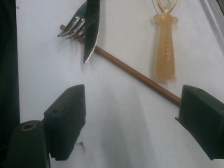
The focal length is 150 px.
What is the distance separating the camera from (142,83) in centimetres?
15.0

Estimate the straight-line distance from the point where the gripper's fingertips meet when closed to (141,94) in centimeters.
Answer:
3.8

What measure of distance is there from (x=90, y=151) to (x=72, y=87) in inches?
2.52

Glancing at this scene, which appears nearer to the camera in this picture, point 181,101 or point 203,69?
point 181,101

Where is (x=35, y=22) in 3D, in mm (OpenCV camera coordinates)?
(-77, -62, 155)

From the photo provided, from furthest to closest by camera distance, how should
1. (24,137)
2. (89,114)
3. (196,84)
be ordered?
1. (196,84)
2. (89,114)
3. (24,137)

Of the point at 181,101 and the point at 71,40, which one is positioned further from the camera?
the point at 71,40

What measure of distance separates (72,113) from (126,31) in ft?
0.390

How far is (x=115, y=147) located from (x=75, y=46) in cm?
10.2

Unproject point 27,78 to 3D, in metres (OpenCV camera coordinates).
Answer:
(-0.075, -0.005, 0.138)

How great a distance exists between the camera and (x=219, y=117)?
2.52 inches

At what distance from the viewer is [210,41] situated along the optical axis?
0.578 ft

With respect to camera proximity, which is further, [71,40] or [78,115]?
[71,40]

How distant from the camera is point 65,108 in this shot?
0.072m

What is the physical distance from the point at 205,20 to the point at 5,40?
9.28 inches

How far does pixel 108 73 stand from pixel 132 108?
4.0 centimetres

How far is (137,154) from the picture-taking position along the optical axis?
0.426 ft

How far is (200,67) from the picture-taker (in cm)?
16.4

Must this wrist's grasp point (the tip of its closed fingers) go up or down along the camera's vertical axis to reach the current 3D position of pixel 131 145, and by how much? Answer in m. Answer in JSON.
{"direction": "down", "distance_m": 0.047}

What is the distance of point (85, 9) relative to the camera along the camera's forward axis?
0.163 meters

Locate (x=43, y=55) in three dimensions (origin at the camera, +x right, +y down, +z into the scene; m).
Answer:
(-0.064, -0.027, 0.146)

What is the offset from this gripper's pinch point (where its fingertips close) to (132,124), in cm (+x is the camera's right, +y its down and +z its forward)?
(0.4, 3.0, 2.5)

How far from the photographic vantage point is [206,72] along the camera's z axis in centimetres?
16.3

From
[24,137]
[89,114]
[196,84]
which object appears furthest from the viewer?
[196,84]

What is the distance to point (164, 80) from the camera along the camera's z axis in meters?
0.143

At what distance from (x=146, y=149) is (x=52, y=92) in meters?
0.097

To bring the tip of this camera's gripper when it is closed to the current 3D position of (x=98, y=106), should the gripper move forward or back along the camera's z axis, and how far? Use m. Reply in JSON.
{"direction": "forward", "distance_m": 0.026}
